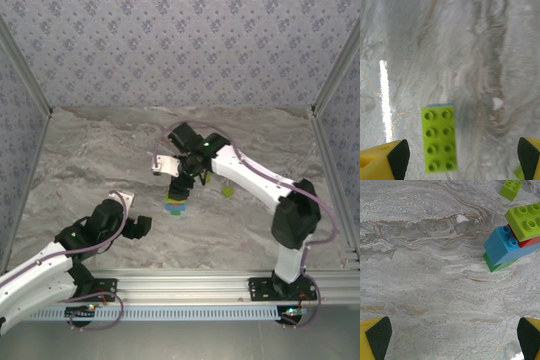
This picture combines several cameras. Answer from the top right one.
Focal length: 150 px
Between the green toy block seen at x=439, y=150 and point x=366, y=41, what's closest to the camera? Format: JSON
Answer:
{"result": "green toy block seen at x=439, y=150"}
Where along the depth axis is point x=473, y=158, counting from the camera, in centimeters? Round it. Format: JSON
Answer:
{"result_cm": 24}
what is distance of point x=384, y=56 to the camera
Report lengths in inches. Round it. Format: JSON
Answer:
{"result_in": 10}
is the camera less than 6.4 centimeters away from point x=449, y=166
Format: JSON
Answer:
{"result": false}
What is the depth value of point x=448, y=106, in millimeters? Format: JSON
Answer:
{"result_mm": 143}
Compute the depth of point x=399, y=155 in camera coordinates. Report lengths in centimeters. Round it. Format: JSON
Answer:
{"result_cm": 9}
